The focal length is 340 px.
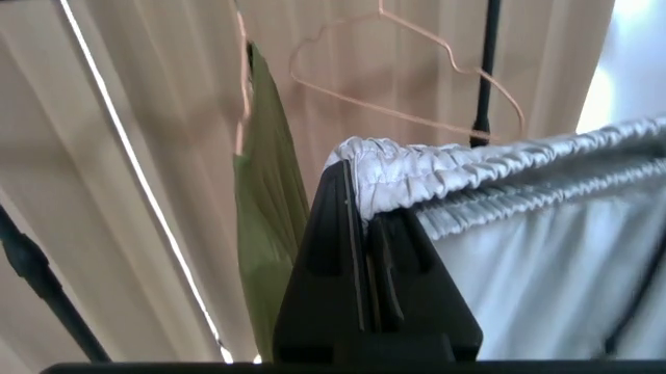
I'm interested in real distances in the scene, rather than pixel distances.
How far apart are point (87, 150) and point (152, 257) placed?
296mm

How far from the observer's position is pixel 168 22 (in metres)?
0.602

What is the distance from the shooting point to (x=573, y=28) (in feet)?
3.117

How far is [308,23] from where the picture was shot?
2.254ft

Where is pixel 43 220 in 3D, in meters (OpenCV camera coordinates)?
(-0.587, 0.070, 0.681)

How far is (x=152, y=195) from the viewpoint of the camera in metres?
0.740

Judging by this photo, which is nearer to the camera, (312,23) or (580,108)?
(312,23)

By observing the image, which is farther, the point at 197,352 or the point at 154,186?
the point at 197,352

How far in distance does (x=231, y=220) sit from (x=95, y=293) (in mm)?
360

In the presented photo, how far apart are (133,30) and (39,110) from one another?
223 millimetres

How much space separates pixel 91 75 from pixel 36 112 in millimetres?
118

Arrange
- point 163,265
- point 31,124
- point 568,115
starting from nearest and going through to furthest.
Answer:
point 31,124
point 163,265
point 568,115

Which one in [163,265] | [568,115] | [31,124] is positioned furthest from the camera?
[568,115]

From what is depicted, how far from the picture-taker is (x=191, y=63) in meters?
0.647

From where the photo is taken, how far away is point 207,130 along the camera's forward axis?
0.718 metres

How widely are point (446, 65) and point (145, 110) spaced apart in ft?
2.315

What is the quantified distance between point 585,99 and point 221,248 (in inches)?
48.75

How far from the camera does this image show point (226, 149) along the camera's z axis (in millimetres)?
754

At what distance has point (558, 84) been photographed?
1.036m

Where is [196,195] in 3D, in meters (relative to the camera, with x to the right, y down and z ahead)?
(-0.311, 0.021, 0.777)

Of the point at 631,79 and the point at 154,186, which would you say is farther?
the point at 631,79

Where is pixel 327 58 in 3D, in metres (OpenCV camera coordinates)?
(-0.008, -0.280, 0.738)

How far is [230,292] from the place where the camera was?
0.949 m
